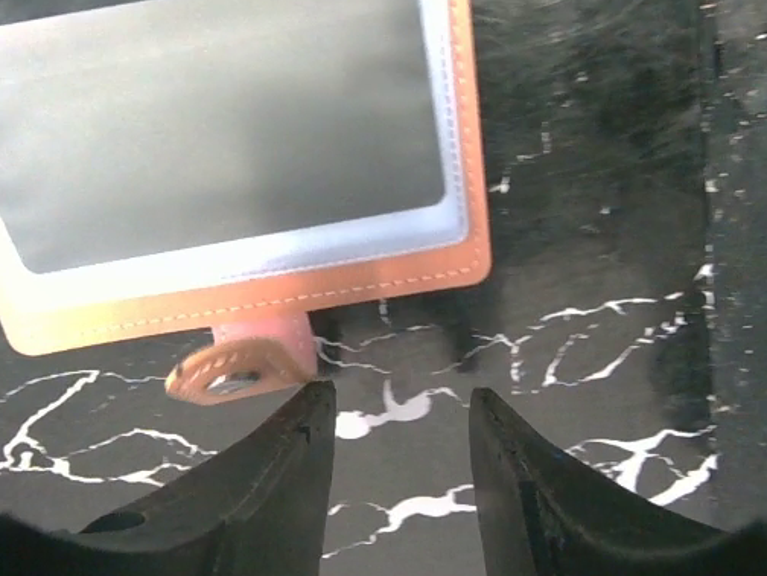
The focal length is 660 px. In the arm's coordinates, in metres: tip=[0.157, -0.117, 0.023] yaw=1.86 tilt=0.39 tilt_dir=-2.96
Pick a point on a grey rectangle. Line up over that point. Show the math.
Grey rectangle: at (198, 118)
Where the gripper would land: (396, 377)
Offset right in the image ≈ -0.036 m
Offset up in the image ≈ 0.063 m
Image right, in the arm's axes = (cos(yaw), sin(yaw)) = (cos(1.86), sin(1.86)) = (-0.285, 0.958)
Image up, in the arm's axes = (-sin(yaw), cos(yaw)) = (-0.958, -0.285)
Move = offset right * image right + offset up * image up = -0.036 * (-0.285, 0.958) + 0.063 * (-0.958, -0.285) = (-0.050, -0.052) m
Target = tip + move = (0.157, -0.117) + (-0.050, -0.052) = (0.107, -0.169) m
Distance to move = sqrt((-0.050)^2 + (-0.052)^2) = 0.072 m
Lined up before moving (within 0.02 m)? 0.072 >= 0.02, so no
